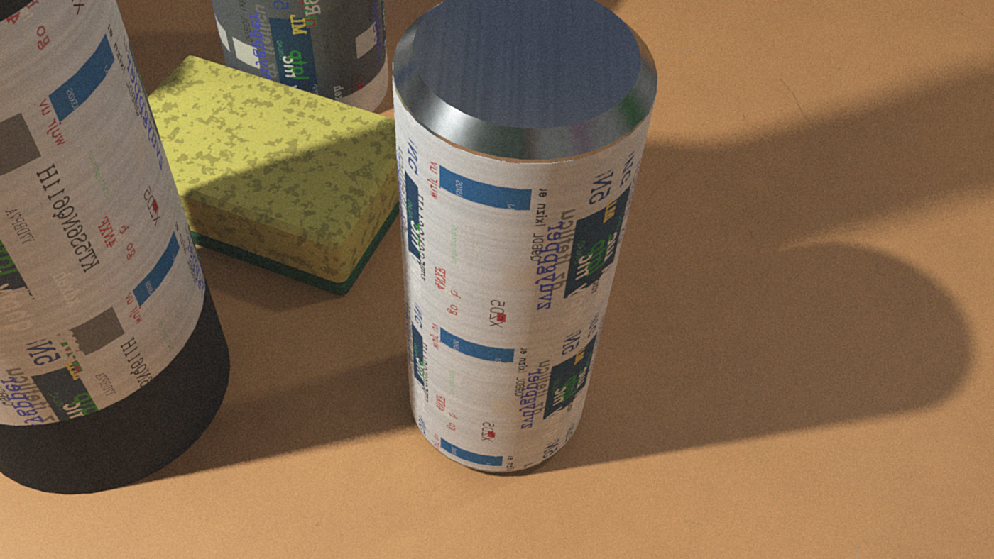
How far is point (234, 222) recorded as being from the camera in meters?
0.30

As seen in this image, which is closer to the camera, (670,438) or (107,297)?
(107,297)

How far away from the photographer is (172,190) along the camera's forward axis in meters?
0.23

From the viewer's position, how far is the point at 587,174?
177 millimetres

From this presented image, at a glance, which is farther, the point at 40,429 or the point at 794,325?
the point at 794,325

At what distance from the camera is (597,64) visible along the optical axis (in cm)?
18.1

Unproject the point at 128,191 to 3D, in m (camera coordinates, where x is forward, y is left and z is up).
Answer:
(0.203, 0.080, 0.019)

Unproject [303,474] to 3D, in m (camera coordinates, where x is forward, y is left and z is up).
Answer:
(0.270, 0.056, -0.057)

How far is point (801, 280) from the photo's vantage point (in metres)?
0.32

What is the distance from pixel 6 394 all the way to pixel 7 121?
0.269ft

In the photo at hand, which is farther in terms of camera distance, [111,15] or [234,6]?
[234,6]

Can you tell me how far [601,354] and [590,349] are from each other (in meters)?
0.06

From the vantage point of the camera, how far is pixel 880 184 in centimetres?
35.5

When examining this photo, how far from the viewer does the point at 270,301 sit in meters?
0.31

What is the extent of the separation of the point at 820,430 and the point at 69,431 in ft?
0.70

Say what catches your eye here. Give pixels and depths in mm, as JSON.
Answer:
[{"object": "sponge", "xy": [277, 172], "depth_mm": 306}]

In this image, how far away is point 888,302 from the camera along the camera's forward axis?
319 mm

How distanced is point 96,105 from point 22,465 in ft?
0.39
